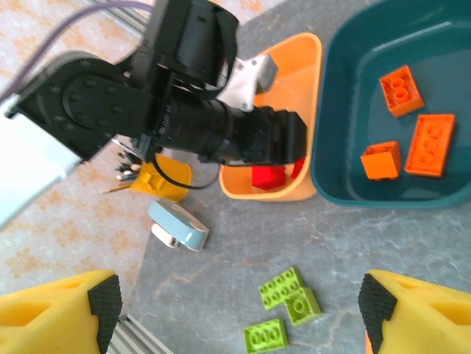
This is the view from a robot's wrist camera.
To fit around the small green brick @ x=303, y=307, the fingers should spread 0.04 metres.
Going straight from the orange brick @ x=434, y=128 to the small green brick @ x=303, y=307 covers 0.24 metres.
